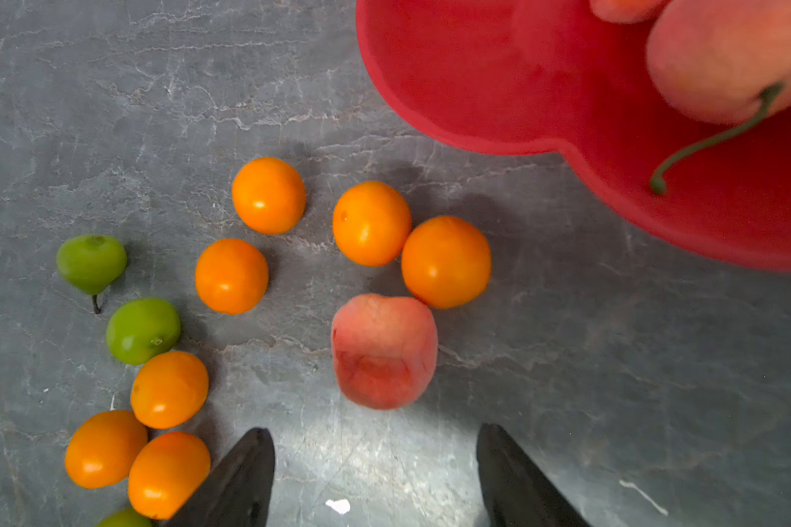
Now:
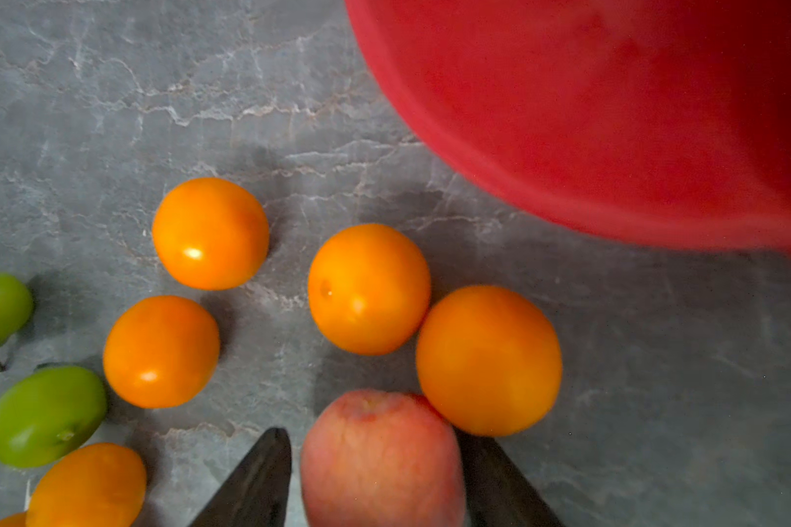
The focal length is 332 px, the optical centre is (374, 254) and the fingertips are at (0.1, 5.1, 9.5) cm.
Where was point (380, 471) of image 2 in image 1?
[386, 319]
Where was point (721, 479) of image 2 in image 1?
[606, 345]
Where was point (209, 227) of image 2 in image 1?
[270, 185]
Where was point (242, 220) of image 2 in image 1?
[290, 183]
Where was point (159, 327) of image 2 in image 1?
[231, 255]
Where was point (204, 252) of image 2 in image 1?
[265, 203]
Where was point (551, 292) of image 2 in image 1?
[494, 228]
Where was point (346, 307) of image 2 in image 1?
[357, 227]
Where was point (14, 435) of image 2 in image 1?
[124, 337]
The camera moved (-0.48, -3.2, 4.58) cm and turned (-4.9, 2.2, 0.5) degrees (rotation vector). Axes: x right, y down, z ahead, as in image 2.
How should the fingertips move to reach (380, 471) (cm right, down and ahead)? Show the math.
Same point in image 1: (386, 319)
Lens distortion: small
Corrected for the turn = (386, 319) rotated by (4.9, -2.2, -0.5) degrees = (374, 290)
Shift in y = 290 - 471 = -181 px
Pixels from centre = 290 - 254 = 36 px
Depth = (focal length * move down - pixels from centre * move ahead) / shift = (332 * (-3.2) - 36 * 4.58) / (-181) = (-1062.4 - 164.88) / (-181) = -1227.28 / (-181) = 6.8 cm
Right of the camera: about 0.1 cm
Down from the camera: about 4.1 cm
From the fingertips = (right, down, depth) - fingertips = (0.1, 4.1, 6.8) - (0.1, 5.1, 9.5) = (0.0, -1.0, -2.7) cm
Between the fingers? no
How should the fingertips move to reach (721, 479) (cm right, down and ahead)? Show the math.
Same point in image 1: (606, 345)
Lens distortion: small
Corrected for the turn = (606, 345) rotated by (4.9, -2.2, -0.5) degrees = (584, 311)
Shift in y = 311 - 479 = -168 px
Pixels from centre = 311 - 254 = 57 px
Depth = (focal length * move down - pixels from centre * move ahead) / shift = (332 * (-3.2) - 57 * 4.58) / (-168) = (-1062.4 - 261.06) / (-168) = -1323.46 / (-168) = 7.9 cm
Right of the camera: about 8.3 cm
Down from the camera: about 5.0 cm
From the fingertips = (right, down, depth) - fingertips = (8.3, 5.0, 7.9) - (0.1, 5.1, 9.5) = (8.2, -0.1, -1.6) cm
Between the fingers? no
